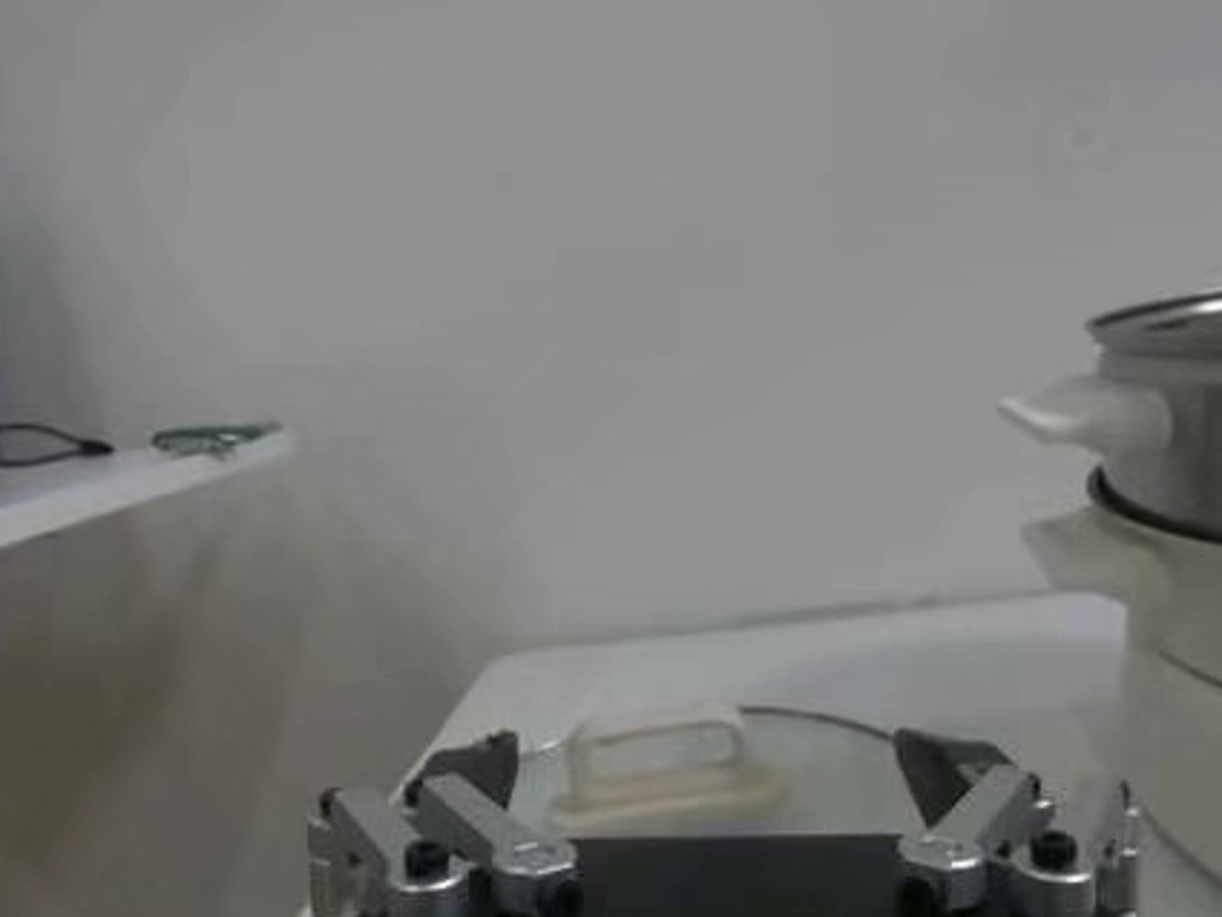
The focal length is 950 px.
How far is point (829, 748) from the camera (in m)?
0.534
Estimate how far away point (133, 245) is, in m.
0.760
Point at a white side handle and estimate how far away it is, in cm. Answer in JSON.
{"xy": [1096, 412], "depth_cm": 35.0}
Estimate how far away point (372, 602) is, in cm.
80.1
